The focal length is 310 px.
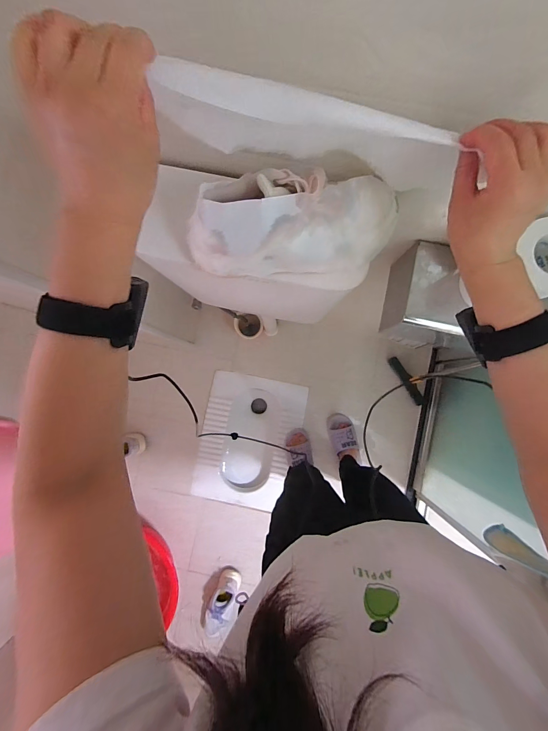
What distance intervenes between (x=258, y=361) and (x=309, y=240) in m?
1.022

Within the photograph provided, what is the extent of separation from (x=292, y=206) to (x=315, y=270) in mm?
98

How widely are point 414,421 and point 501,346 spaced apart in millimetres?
1138

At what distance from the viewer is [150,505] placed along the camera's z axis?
130.1 centimetres

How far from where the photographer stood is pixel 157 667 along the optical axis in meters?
0.177

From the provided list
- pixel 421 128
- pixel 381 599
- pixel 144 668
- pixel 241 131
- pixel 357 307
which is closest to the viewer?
pixel 144 668

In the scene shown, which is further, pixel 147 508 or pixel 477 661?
pixel 147 508

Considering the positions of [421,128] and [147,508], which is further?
[147,508]

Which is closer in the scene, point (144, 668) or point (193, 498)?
point (144, 668)

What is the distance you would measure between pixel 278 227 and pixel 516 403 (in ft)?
0.930

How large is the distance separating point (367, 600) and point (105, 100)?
378 mm

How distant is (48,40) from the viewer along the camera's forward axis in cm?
17.5

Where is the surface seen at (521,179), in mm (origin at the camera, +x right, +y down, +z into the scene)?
(184, -138, 228)

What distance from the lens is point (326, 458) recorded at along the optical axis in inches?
50.34

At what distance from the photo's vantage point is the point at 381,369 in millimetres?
1301

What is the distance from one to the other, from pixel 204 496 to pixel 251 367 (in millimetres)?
593

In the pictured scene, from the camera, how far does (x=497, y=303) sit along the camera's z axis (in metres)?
0.278

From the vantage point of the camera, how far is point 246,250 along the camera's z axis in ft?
1.077

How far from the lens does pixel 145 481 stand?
1.307 meters

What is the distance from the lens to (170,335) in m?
1.258

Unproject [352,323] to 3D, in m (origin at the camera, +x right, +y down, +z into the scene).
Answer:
(0.331, -0.177, 1.289)

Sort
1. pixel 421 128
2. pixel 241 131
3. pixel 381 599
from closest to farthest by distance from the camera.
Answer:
pixel 381 599, pixel 421 128, pixel 241 131

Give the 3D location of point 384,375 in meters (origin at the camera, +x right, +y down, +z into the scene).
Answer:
(0.469, 0.042, 1.300)
